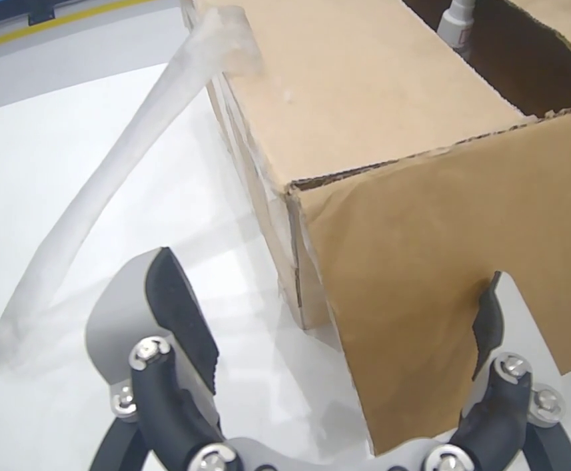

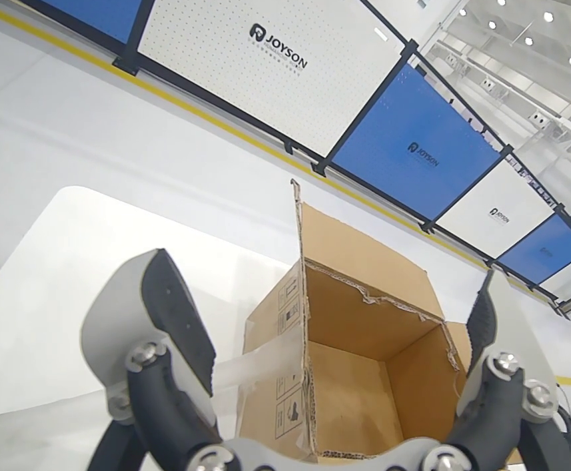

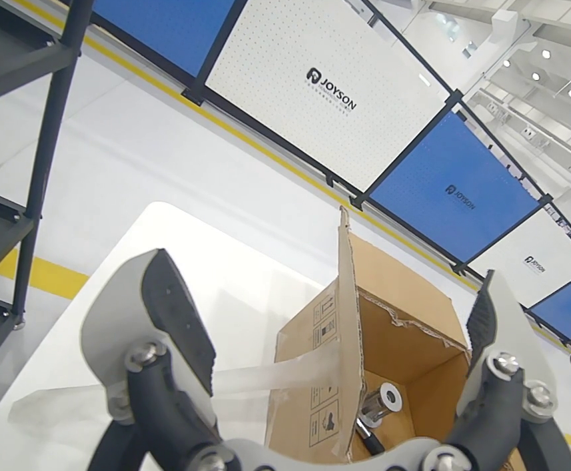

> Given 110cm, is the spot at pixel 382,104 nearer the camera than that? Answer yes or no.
No
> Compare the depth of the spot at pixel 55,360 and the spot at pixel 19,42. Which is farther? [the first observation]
spot at pixel 19,42
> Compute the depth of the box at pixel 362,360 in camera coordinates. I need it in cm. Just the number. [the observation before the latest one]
57.5
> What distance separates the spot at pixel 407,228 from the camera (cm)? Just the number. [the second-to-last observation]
293.3
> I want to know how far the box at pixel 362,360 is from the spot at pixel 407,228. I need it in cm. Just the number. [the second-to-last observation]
258.8
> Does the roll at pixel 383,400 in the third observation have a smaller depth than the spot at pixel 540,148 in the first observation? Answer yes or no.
No
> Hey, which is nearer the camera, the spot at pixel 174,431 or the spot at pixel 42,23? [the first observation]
spot at pixel 174,431
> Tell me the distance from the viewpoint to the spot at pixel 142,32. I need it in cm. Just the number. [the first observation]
165.6
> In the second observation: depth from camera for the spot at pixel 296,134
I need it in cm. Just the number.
247.0
